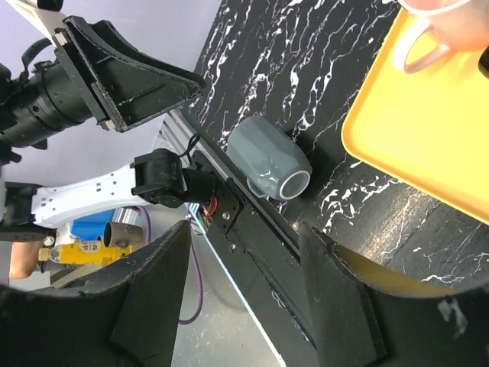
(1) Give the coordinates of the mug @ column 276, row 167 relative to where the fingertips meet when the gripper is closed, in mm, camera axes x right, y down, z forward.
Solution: (37, -43, 220)
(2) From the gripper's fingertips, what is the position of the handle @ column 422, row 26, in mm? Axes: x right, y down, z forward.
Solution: (147, -153, 97)
